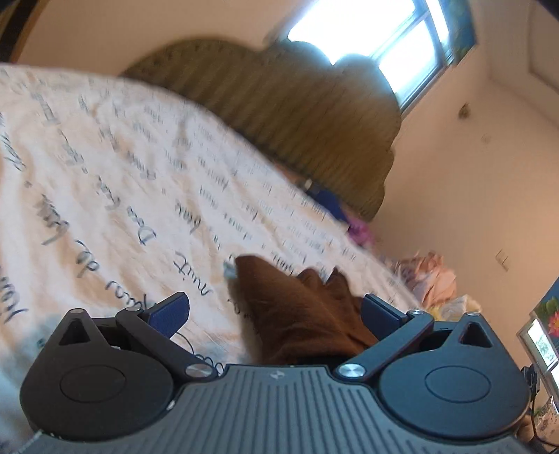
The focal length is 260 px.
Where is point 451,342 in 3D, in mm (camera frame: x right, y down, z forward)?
(59, 35, 67)

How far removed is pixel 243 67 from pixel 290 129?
15.68 inches

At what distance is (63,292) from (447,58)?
7.414 feet

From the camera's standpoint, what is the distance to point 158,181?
0.25 m

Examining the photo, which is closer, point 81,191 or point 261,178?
point 81,191

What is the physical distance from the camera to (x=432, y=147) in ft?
6.52

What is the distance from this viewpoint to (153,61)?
2.163 ft

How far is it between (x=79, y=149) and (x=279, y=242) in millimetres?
287

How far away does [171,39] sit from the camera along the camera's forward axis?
64.9 cm

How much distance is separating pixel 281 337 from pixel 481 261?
85.18 inches

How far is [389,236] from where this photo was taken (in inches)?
84.75

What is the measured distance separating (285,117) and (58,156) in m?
1.07

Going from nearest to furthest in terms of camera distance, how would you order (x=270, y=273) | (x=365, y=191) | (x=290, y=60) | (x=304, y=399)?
(x=304, y=399)
(x=270, y=273)
(x=290, y=60)
(x=365, y=191)

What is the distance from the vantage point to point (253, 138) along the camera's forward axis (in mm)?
1096

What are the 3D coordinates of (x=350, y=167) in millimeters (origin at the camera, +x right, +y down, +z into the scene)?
(482, -435, 1579)

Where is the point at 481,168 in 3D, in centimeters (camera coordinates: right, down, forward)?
(183.2, -59.9, 172.0)

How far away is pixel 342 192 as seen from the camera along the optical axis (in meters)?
1.73

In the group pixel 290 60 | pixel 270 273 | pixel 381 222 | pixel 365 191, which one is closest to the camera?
pixel 270 273

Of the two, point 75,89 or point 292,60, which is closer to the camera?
point 75,89

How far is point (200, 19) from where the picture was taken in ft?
2.11

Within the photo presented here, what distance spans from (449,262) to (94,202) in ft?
7.34

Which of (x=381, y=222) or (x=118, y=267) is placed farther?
(x=381, y=222)

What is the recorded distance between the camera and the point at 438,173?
6.468 ft
